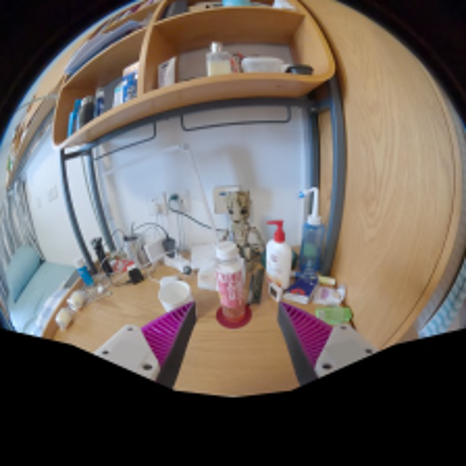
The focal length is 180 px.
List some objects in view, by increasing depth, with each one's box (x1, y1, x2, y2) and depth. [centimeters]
pink labeled plastic bottle: [216, 241, 245, 322]; 32.5 cm
green packet: [316, 306, 352, 325]; 34.7 cm
red round coaster: [216, 306, 252, 329]; 39.8 cm
white cup: [158, 281, 193, 312]; 41.4 cm
white plastic container: [266, 221, 291, 289]; 42.4 cm
clear blue bottle: [300, 187, 325, 279]; 45.1 cm
clear blue bottle: [75, 258, 94, 287]; 45.3 cm
black power adapter: [129, 266, 144, 285]; 52.8 cm
black power adapter: [162, 235, 175, 258]; 58.7 cm

